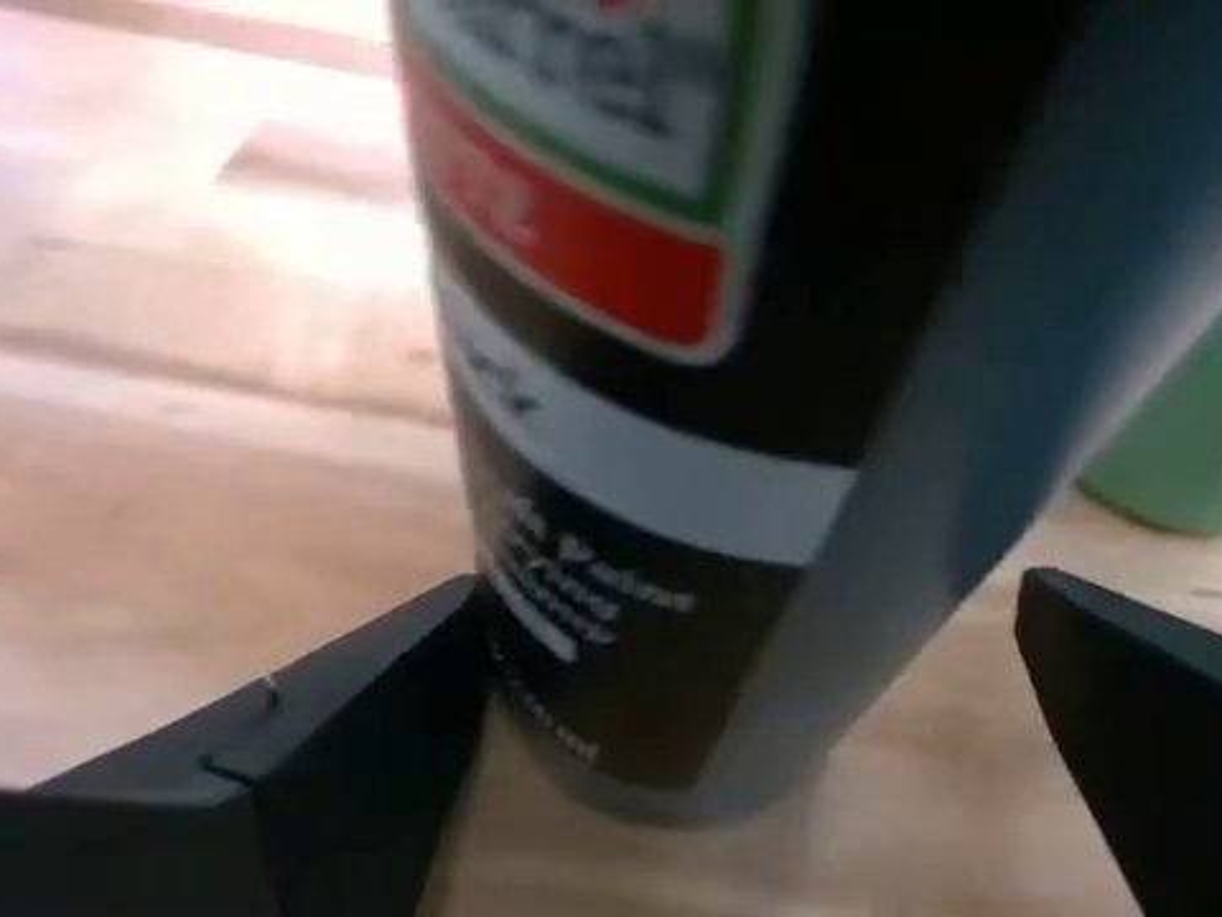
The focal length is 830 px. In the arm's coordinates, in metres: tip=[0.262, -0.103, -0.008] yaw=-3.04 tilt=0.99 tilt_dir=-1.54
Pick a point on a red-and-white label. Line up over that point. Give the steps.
Red-and-white label: pixel (602, 255)
Going straight down, the gripper lands at: (753, 646)
Error right in the image ≈ -0.023 m
Error up in the image ≈ -0.015 m (measured in the arm's xy plane; from this camera angle, the point appears above the landing spot)
Image right, in the arm's axes = (cos(yaw), sin(yaw)) = (cos(-3.04), sin(-3.04)) = (-0.995, -0.101)
Image up, in the arm's axes = (-sin(yaw), cos(yaw)) = (0.101, -0.995)
Move = error right × image right + error up × image up = -0.023 × (-0.995, -0.101) + (-0.015) × (0.101, -0.995) = (0.021, 0.017) m
Goal = tip + move = (0.262, -0.103) + (0.021, 0.017) = (0.283, -0.086) m
Distance to move = √(0.021² + 0.017²) = 0.027 m
Already lined up (within 0.02 m)? 0.027 ≥ 0.02, so no
